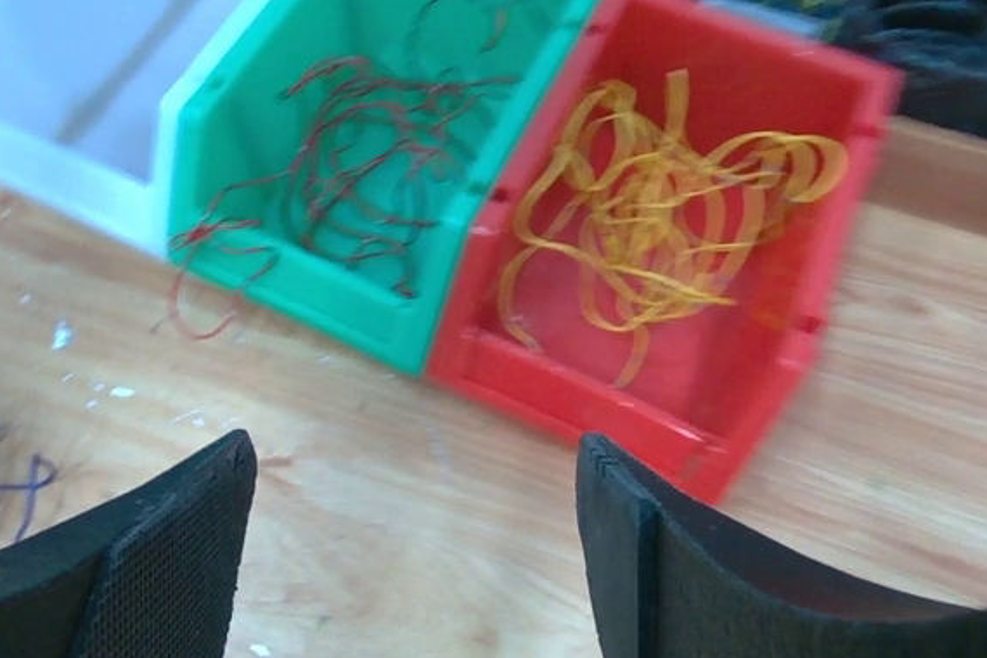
<question>If the camera wanted to lean toward the red plastic bin @ (773, 82), which way would it lean, right or left?</question>
<answer>right</answer>
<question>Which edge of the photo, left or right, is the red plastic bin @ (773, 82) nearer to?</question>
<answer>right</answer>
